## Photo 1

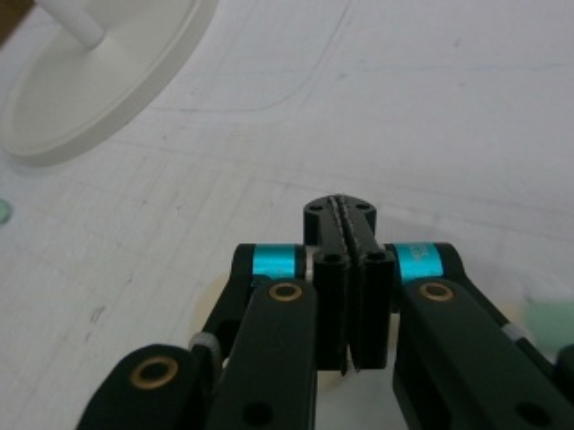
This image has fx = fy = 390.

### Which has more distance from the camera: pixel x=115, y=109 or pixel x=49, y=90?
It would be pixel x=49, y=90.

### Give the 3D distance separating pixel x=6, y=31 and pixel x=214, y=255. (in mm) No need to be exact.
It comes to 1913 mm.

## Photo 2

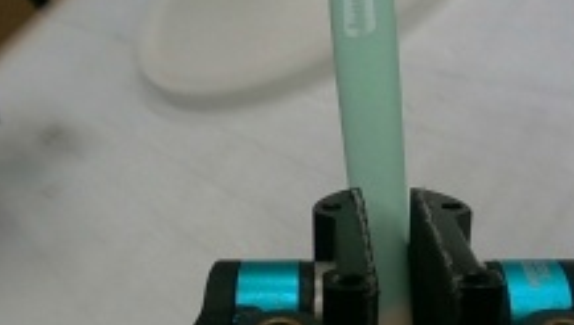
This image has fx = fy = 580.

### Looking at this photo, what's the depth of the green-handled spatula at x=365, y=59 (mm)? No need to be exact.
It's roughly 119 mm from the lens.

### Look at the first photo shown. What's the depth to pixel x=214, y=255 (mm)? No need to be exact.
The depth is 156 mm.

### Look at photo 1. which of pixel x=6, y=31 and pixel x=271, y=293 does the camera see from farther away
It's pixel x=6, y=31.

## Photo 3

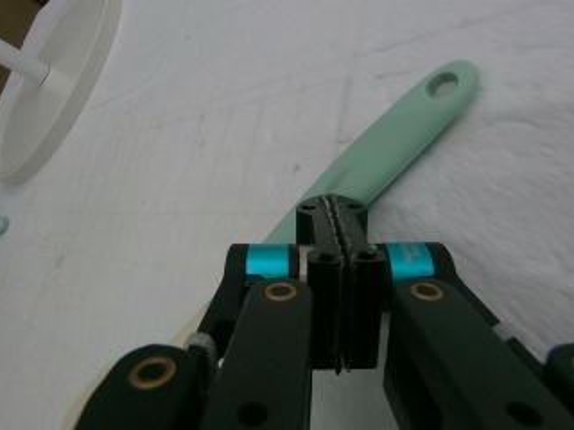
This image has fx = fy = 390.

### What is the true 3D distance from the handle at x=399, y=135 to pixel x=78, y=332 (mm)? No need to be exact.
That's roughly 176 mm.

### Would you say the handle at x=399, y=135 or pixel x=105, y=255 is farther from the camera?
Pixel x=105, y=255 is the farther one.

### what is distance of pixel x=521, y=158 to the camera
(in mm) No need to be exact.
About 88 mm.

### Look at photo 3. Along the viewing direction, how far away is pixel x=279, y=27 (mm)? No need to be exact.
I'd say 165 mm.

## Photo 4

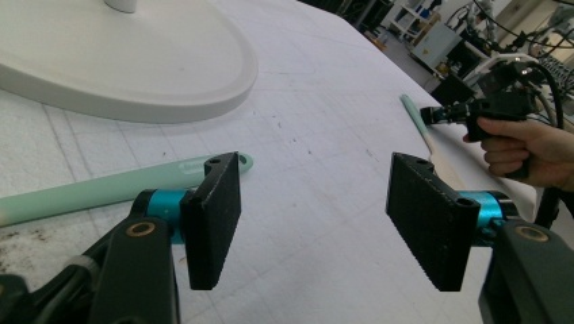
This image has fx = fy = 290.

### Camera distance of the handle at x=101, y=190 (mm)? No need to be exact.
Looks like 114 mm.

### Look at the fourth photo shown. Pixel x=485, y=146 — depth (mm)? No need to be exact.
That's 397 mm.

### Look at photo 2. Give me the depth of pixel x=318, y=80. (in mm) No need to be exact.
Depth: 247 mm.

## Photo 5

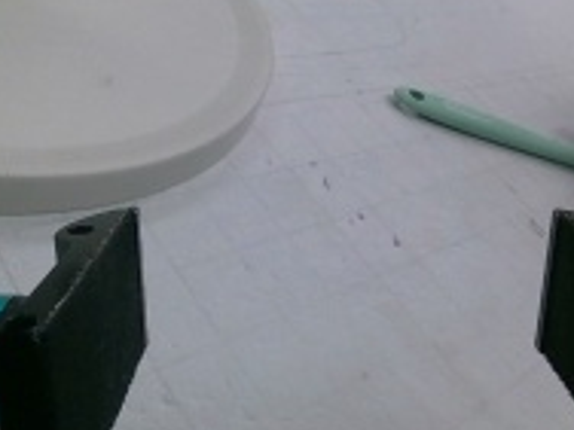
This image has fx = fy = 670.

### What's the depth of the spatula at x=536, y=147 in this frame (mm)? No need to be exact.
It's about 297 mm away.

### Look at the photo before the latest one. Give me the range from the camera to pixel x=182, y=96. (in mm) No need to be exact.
About 169 mm.

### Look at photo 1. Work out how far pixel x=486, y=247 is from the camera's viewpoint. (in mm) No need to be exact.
It's 109 mm away.

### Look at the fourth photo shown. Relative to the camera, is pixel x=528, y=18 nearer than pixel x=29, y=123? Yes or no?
No.

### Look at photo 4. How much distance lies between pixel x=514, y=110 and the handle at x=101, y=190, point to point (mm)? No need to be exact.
The distance is about 440 mm.

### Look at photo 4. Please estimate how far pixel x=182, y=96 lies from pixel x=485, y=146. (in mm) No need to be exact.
Close to 402 mm.

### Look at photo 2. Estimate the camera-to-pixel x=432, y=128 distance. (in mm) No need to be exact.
Around 197 mm.

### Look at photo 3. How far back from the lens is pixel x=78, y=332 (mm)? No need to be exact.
That's 190 mm.

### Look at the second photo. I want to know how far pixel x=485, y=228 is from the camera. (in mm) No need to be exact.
It's 160 mm away.

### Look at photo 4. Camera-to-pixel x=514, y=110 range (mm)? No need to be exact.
362 mm from the camera.

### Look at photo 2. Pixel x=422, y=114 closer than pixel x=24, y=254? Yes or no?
Yes.

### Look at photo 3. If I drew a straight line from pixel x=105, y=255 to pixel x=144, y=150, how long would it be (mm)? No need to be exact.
Approximately 59 mm.

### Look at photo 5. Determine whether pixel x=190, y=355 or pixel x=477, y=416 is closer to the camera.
The closer one is pixel x=190, y=355.

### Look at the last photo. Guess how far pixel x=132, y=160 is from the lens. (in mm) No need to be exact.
177 mm, roughly.

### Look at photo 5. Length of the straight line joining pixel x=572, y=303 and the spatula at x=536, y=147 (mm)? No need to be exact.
My estimate is 215 mm.

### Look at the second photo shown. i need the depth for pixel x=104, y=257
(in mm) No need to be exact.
I'd estimate 243 mm.

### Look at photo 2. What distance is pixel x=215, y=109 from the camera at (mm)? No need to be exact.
It's roughly 274 mm from the lens.

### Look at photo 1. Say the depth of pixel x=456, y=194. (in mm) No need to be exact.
Close to 120 mm.

